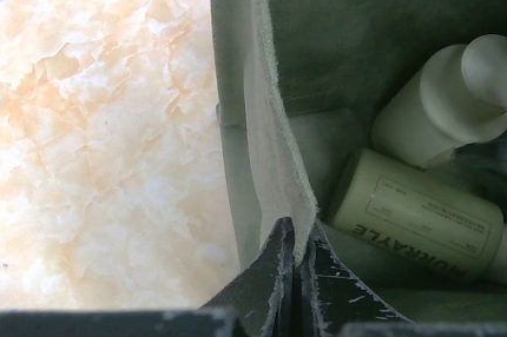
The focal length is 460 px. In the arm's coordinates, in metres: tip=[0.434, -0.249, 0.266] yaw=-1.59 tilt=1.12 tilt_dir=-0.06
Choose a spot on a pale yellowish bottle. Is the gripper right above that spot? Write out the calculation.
Pale yellowish bottle: pixel (421, 217)
Going straight down, the gripper lands at: (300, 233)
Offset right in the image ≈ 0.100 m
Offset up in the image ≈ 0.035 m
Image right, in the arm's axes = (cos(yaw), sin(yaw)) = (cos(-1.59), sin(-1.59)) = (-0.019, -1.000)
Image up, in the arm's axes = (-sin(yaw), cos(yaw)) = (1.000, -0.019)
Move = offset right · image right + offset up · image up = 0.100 · (-0.019, -1.000) + 0.035 · (1.000, -0.019) = (0.033, -0.101) m
Goal = tip + move = (0.434, -0.249) + (0.033, -0.101) = (0.467, -0.350) m
Distance to move = √(0.033² + (-0.101)²) = 0.106 m
Lined up (within 0.02 m)? 0.106 ≥ 0.02, so no
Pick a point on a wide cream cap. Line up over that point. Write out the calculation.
Wide cream cap: pixel (499, 70)
Going straight down, the gripper lands at: (300, 233)
Offset right in the image ≈ 0.122 m
Offset up in the image ≈ 0.107 m
Image right, in the arm's axes = (cos(yaw), sin(yaw)) = (cos(-1.59), sin(-1.59)) = (-0.019, -1.000)
Image up, in the arm's axes = (-sin(yaw), cos(yaw)) = (1.000, -0.019)
Move = offset right · image right + offset up · image up = 0.122 · (-0.019, -1.000) + 0.107 · (1.000, -0.019) = (0.105, -0.124) m
Goal = tip + move = (0.434, -0.249) + (0.105, -0.124) = (0.539, -0.373) m
Distance to move = √(0.105² + (-0.124)²) = 0.162 m
Lined up already (within 0.02 m)? 0.162 ≥ 0.02, so no
